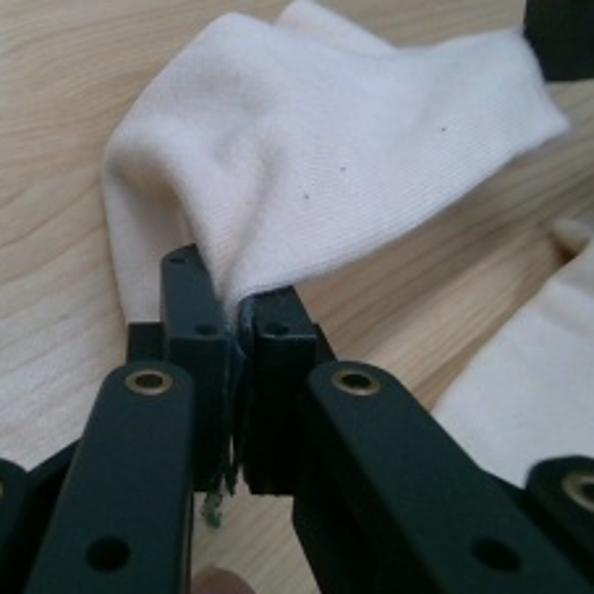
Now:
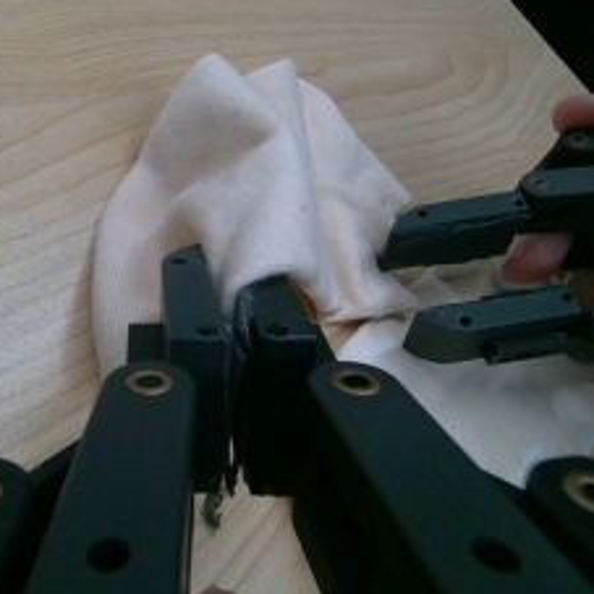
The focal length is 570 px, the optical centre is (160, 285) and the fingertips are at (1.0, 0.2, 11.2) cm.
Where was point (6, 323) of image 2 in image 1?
[50, 417]
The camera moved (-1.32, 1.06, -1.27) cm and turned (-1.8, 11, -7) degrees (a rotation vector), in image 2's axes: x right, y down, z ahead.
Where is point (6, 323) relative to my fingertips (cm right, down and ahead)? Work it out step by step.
Same point in image 1: (50, 417)
Lens distortion: small
With the camera's turn undone = (50, 417) rotated by (1.8, -11, 7) degrees = (-83, 384)
Parallax in x = -83 - 6 = -89 px
Pixels from centre = -83 - 160 = -243 px
Depth = (focal length * move right - pixels from centre * move ahead) / parallax = (570 * (-1.32) - (-243) * (-1.27)) / (-89) = (-752.4 - 308.61) / (-89) = -1061.01 / (-89) = 11.9 cm
Right of the camera = (x - centre x) * depth / focal length = (6 - 160) * 11.9 / 570 = -3.2 cm
Down from the camera = (y - centre y) * depth / focal length = (323 - 285) * 11.9 / 570 = 0.8 cm
From the fingertips = (right, down, depth) - fingertips = (-3.2, 0.8, 11.9) - (1.0, 0.2, 11.2) = (-4.2, 0.6, 0.7) cm
Would closing now pinch that exact spot? maybe
